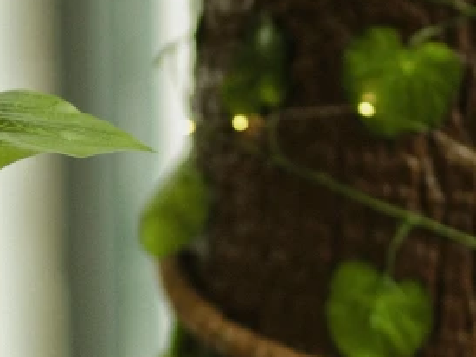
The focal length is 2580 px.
The green leaf located at (400, 82) has a width of 0.05 meters.
Seen from the camera, the green leaf located at (400, 82) lies at a depth of 1.37 meters.
